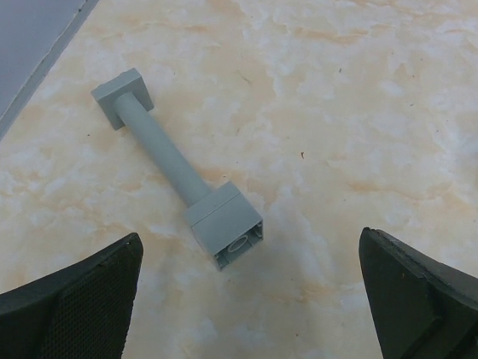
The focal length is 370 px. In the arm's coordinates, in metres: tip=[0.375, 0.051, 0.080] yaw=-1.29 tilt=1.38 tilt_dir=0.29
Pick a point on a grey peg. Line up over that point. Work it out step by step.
Grey peg: pixel (224, 219)
Spot straight below the gripper: (258, 282)
Error right in the picture ~ -0.017 m
Error up in the picture ~ 0.023 m
Picture right, in the arm's axes = (cos(yaw), sin(yaw)) = (cos(-1.29), sin(-1.29)) = (0.277, -0.961)
Picture up, in the arm's axes = (-sin(yaw), cos(yaw)) = (0.961, 0.277)
Move = error right * picture right + error up * picture up = -0.017 * (0.277, -0.961) + 0.023 * (0.961, 0.277) = (0.017, 0.023) m
New position = tip + move = (0.375, 0.051) + (0.017, 0.023) = (0.392, 0.074) m
Distance to move = sqrt(0.017**2 + 0.023**2) = 0.029 m
Already lined up (within 0.02 m)? 0.029 >= 0.02, so no
